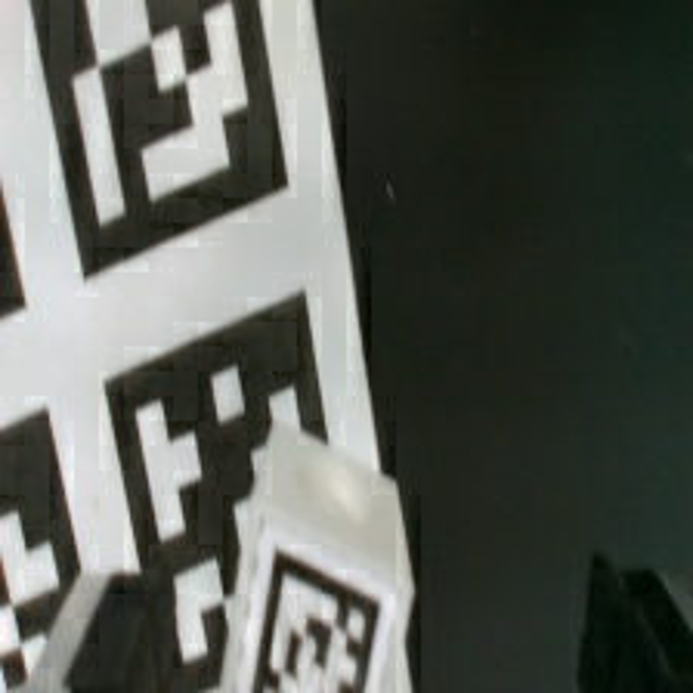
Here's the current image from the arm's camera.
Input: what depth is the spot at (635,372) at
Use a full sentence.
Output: The estimated depth of the spot at (635,372) from the camera is 11.4 centimeters.
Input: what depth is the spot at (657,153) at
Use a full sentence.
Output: The estimated depth of the spot at (657,153) from the camera is 10.9 centimeters.
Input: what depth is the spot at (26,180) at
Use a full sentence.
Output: The estimated depth of the spot at (26,180) from the camera is 10.9 centimeters.
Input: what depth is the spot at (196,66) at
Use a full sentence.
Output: The estimated depth of the spot at (196,66) from the camera is 10.6 centimeters.
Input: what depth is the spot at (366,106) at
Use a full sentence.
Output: The estimated depth of the spot at (366,106) from the camera is 10.8 centimeters.
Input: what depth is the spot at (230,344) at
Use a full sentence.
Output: The estimated depth of the spot at (230,344) from the camera is 11.2 centimeters.
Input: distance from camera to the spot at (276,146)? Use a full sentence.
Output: Along the camera's viewing axis, the spot at (276,146) is 10.8 centimeters out.
